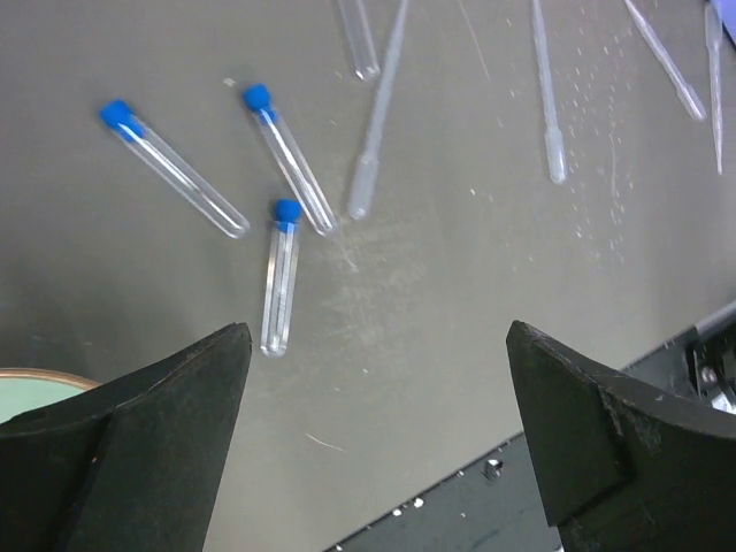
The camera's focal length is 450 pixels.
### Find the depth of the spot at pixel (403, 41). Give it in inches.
I'd say 10.9 inches.

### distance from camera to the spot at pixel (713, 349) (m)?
I'd estimate 0.446 metres.

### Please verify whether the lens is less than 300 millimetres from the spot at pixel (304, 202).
yes

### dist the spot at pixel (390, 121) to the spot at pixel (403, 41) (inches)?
Roughly 2.0 inches.

